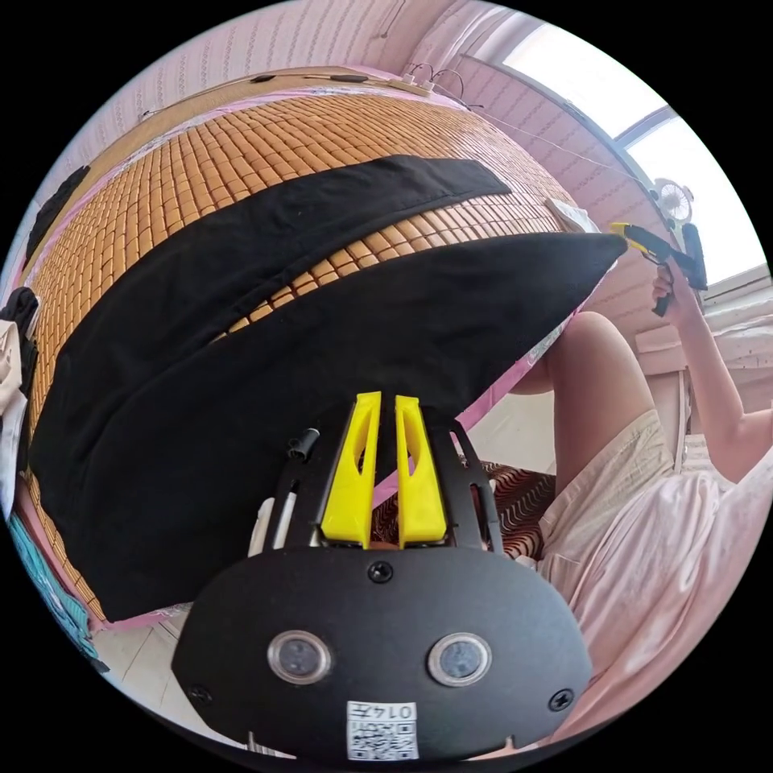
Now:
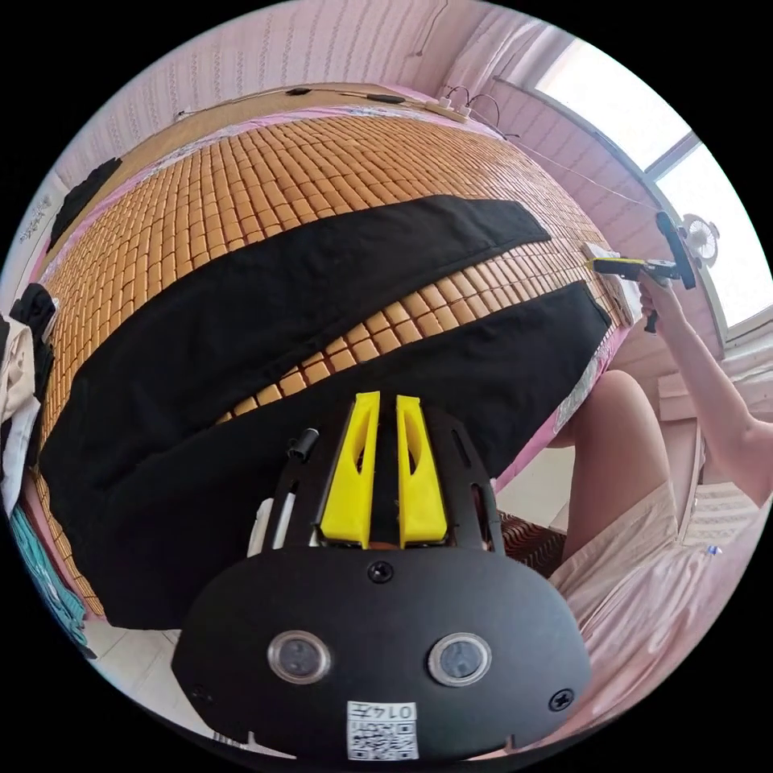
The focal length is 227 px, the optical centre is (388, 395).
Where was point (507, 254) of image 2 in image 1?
[466, 202]
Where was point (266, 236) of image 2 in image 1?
[235, 200]
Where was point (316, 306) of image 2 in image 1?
[283, 248]
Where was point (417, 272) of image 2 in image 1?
[377, 215]
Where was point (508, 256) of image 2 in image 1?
[467, 204]
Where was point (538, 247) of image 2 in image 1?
[498, 198]
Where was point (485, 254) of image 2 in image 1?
[443, 201]
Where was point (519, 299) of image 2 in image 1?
[478, 237]
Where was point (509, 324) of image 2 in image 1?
[469, 259]
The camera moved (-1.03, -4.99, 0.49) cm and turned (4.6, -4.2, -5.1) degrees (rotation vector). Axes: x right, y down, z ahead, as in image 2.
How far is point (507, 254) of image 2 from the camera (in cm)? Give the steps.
In image 1: (466, 202)
Lens distortion: too large to triangulate
Estimated depth ≈ 24.4 cm
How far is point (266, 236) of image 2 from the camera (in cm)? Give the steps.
In image 1: (235, 200)
Lens distortion: too large to triangulate
Estimated depth ≈ 18.1 cm
